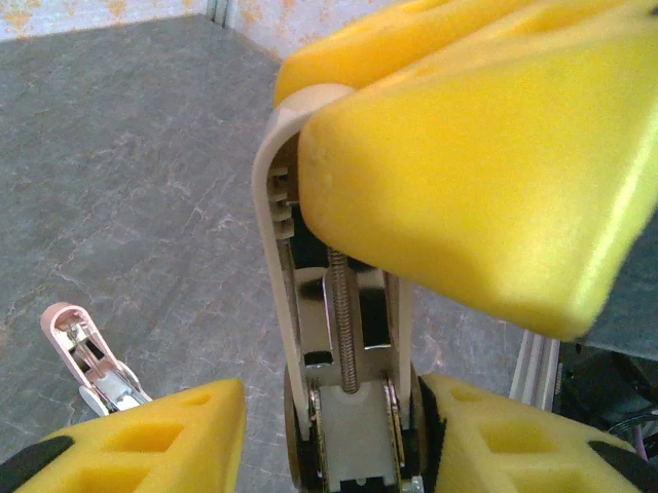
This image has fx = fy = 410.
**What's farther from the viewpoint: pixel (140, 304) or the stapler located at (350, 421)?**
pixel (140, 304)

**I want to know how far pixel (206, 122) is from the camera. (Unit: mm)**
518

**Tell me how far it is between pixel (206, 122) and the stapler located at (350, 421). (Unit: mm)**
506

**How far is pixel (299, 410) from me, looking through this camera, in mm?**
78

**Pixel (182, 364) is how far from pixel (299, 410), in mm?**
260

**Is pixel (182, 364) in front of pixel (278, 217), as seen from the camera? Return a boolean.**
false

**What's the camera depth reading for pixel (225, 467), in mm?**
79

